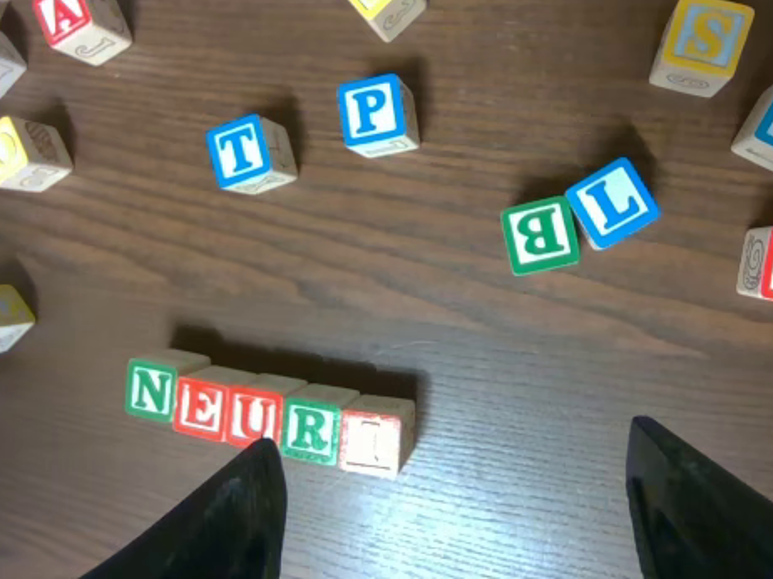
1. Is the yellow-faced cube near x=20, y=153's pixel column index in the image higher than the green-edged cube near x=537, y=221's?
No
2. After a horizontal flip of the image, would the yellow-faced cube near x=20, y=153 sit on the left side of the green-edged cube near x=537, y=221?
No
